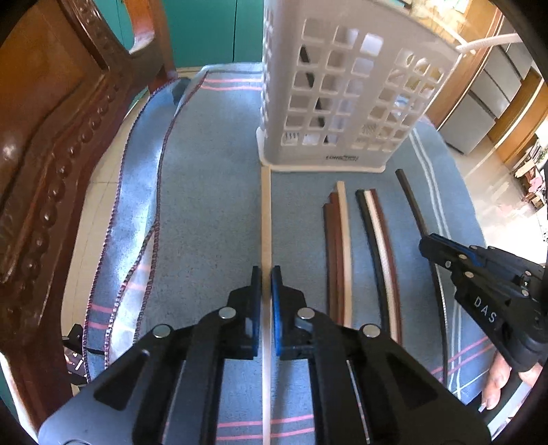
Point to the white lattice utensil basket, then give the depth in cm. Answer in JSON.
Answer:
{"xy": [343, 86], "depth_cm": 10.3}

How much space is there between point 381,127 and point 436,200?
0.414 ft

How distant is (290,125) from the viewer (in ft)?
0.449

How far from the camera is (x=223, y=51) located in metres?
0.860

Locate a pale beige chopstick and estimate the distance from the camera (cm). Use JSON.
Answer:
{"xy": [266, 219], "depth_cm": 15.2}

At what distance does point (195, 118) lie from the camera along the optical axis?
17.9 cm

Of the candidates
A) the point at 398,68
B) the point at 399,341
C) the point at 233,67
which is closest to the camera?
the point at 398,68

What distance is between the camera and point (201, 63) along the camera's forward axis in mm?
915

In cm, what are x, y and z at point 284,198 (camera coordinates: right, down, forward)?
(1.5, -1.8, 16.6)

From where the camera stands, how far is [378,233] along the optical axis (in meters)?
0.157

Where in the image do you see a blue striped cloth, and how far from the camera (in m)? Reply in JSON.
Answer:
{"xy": [206, 205], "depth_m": 0.150}

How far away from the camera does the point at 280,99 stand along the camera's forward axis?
115mm

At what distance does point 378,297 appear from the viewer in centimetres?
13.7

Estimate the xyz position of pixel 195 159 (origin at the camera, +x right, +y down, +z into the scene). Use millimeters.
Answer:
(-58, -52, 163)

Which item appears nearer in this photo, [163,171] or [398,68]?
[398,68]

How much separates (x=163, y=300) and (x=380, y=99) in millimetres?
201

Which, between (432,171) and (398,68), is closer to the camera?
(398,68)

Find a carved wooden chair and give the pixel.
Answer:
(51,154)

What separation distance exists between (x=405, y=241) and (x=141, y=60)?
0.940ft

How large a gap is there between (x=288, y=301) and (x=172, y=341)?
0.052 m

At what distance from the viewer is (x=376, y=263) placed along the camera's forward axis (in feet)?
0.481

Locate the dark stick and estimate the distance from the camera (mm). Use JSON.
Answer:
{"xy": [411, 199], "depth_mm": 179}
